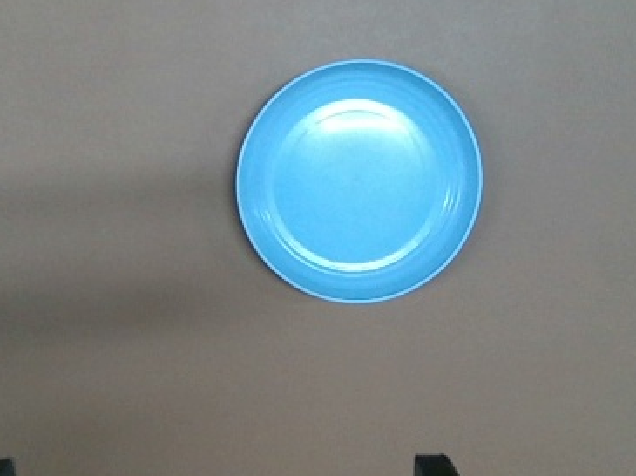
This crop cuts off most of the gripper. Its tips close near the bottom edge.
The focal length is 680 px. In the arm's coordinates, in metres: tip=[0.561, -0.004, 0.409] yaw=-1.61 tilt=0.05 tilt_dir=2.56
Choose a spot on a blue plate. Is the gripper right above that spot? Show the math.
Blue plate: at (359, 180)
Where the gripper would land: (256, 216)
Offset right in the picture ≈ 0.086 m
Offset up in the picture ≈ 0.027 m
Picture right, in the arm's axes = (cos(yaw), sin(yaw)) = (cos(-1.61), sin(-1.61)) = (-0.039, -0.999)
Picture up, in the arm's axes = (-sin(yaw), cos(yaw)) = (0.999, -0.039)
Move = offset right · picture right + offset up · picture up = 0.086 · (-0.039, -0.999) + 0.027 · (0.999, -0.039) = (0.024, -0.087) m
Goal = tip + move = (0.561, -0.004) + (0.024, -0.087) = (0.585, -0.091) m
Distance to move = √(0.024² + (-0.087)²) = 0.090 m
Lined up (within 0.02 m)? 0.090 ≥ 0.02, so no
